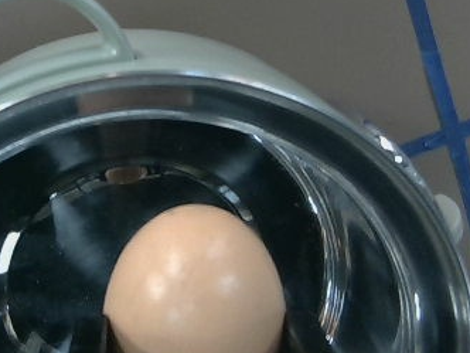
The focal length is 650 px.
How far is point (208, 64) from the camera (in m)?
0.221
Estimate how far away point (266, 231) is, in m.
0.315
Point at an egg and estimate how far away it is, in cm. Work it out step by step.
Pixel: (193, 299)
Edges: (111, 327), (282, 327)
Size in pixels = 282 - 111 = 171 px
Physical size ≈ 4.0 cm
Distance from the camera = focal length · physical size / size in pixels = 650 · 4.0 / 171 = 15.2 cm
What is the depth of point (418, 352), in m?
0.258
